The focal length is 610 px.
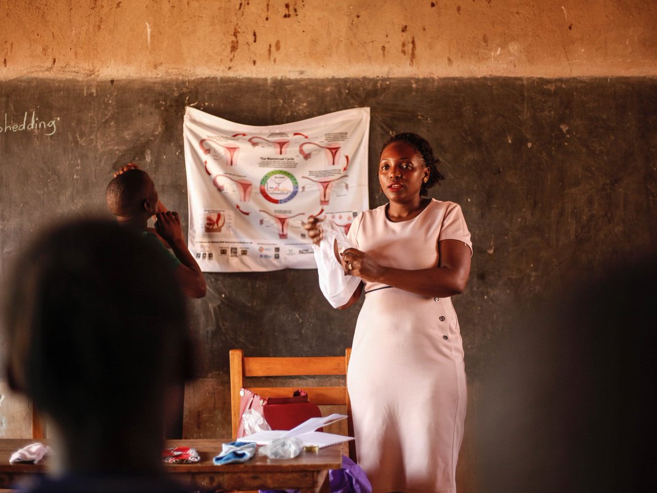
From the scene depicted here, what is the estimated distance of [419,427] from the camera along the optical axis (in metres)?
2.14

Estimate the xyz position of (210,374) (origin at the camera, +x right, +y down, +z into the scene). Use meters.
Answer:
(-0.61, 0.66, 3.14)

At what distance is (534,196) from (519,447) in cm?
127

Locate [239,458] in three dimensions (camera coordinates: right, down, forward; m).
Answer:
(-0.23, 0.54, 1.55)

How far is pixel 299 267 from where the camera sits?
3158 millimetres

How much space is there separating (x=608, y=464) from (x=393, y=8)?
2.55 metres

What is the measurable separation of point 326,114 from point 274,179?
431mm

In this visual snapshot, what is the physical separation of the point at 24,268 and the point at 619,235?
10.1ft

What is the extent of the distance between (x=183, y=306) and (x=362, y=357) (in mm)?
1701

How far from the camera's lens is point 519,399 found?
3.04 metres

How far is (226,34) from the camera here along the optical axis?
3220mm

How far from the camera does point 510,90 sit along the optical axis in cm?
312

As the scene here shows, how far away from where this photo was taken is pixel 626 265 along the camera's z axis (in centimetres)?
306

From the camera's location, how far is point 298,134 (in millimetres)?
3158

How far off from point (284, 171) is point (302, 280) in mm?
578

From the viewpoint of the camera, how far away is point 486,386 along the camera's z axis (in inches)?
121

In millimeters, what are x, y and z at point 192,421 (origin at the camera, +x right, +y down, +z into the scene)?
(-704, 904, 3149)

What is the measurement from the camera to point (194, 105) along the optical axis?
10.6 feet
